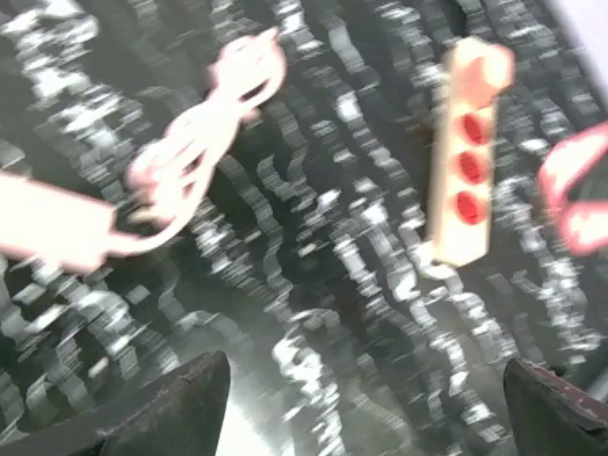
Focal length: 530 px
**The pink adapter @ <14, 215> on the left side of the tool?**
Yep

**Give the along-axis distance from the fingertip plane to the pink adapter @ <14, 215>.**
Approximately 0.175 meters

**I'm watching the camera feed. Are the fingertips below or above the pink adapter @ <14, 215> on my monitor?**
Below

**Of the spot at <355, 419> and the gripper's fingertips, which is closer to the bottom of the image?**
The spot at <355, 419>

